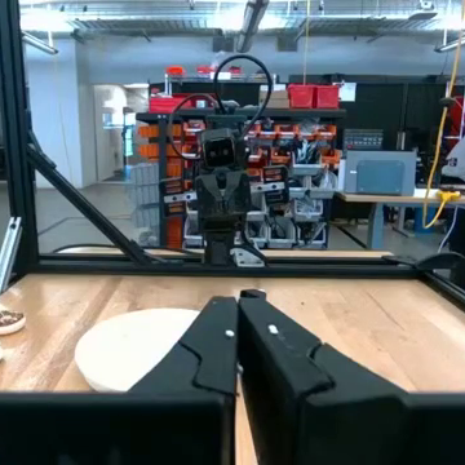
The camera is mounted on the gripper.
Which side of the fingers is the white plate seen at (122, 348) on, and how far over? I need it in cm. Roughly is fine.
Left by 10 centimeters

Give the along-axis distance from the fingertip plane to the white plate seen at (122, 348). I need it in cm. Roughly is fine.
Approximately 31 centimeters

